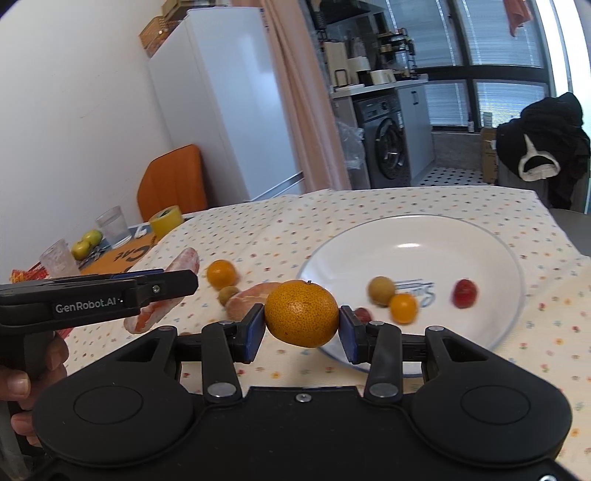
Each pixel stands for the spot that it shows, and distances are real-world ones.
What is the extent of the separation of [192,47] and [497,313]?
1.172 meters

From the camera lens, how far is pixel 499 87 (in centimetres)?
168.7

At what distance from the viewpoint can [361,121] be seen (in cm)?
149.6

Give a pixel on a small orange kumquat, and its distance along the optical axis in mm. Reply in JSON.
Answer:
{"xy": [403, 308], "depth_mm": 209}

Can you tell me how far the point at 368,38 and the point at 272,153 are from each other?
207.3 centimetres

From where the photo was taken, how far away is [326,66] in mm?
1394

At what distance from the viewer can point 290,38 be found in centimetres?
98.5

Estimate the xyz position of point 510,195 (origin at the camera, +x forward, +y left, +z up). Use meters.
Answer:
(0.348, -0.334, 0.078)

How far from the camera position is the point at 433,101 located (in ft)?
7.274

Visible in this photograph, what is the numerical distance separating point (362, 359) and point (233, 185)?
1.077m

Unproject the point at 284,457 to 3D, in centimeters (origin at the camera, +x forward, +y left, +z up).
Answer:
(3.8, 0.3, -3.8)

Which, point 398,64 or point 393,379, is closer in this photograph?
point 393,379

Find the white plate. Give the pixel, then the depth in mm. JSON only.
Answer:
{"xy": [491, 255], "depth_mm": 218}

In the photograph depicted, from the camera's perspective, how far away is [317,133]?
1.198m

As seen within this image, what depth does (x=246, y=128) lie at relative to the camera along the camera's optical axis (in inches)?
39.67

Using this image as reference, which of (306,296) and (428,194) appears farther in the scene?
(428,194)

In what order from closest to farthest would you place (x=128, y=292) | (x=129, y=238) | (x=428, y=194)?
(x=128, y=292)
(x=428, y=194)
(x=129, y=238)

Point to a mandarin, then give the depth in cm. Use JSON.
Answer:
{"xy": [302, 313], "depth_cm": 12.6}

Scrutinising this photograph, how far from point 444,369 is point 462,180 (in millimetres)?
2479

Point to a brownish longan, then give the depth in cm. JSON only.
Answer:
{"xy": [381, 291], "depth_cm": 23.3}

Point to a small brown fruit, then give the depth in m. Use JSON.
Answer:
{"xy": [228, 295], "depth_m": 0.296}

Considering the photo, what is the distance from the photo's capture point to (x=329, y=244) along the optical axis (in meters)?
0.296
